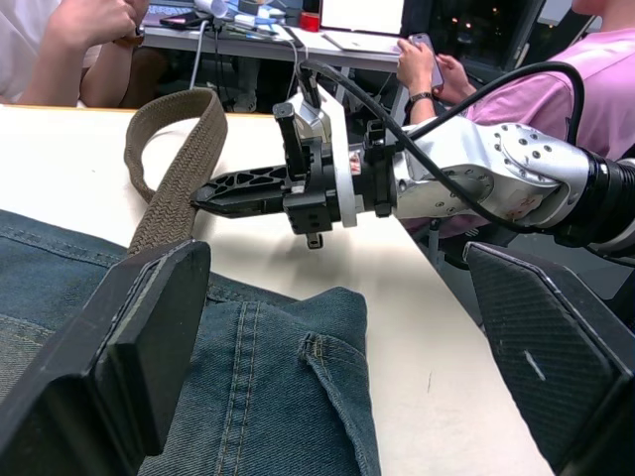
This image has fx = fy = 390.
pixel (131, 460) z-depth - 6 centimeters
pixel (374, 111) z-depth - 25 centimeters
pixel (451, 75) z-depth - 91 centimeters
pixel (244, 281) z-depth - 31 centimeters
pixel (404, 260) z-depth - 36 centimeters
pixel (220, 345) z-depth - 22 centimeters
